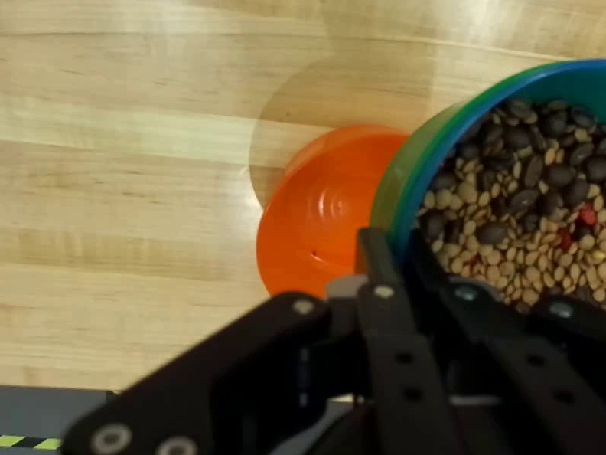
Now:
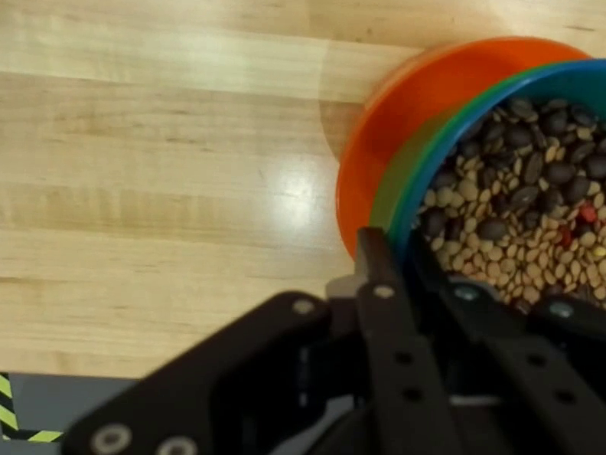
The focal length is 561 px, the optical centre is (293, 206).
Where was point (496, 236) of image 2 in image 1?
moved
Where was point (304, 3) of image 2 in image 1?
[235, 91]
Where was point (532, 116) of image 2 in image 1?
moved
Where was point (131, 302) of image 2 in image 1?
[90, 325]
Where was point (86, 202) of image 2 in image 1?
[52, 243]
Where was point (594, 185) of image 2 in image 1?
moved
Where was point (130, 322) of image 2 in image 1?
[89, 342]
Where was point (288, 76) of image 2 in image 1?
[222, 146]
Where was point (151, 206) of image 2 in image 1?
[109, 246]
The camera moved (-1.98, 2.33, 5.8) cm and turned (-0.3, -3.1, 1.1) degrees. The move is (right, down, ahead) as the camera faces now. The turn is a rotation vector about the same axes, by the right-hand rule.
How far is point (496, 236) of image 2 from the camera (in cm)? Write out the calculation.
Match in image 1: it moved, so can't triangulate
Depth ≈ 20.3 cm
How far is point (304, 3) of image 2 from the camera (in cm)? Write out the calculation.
Match in image 1: (235, 91)
Lens distortion: small
Corrected for the turn = (235, 91) rotated by (0.3, 3.1, -1.1) degrees = (263, 89)
Shift in y = 89 - 3 = 86 px
Pixels from centre = 89 - 206 = -117 px
Depth = (focal length · move down - pixels from centre · move ahead) / shift = (561 · 2.33 - (-117) · 5.8) / 86 = (1307.13 - (-678.6)) / 86 = 1985.73 / 86 = 23.1 cm
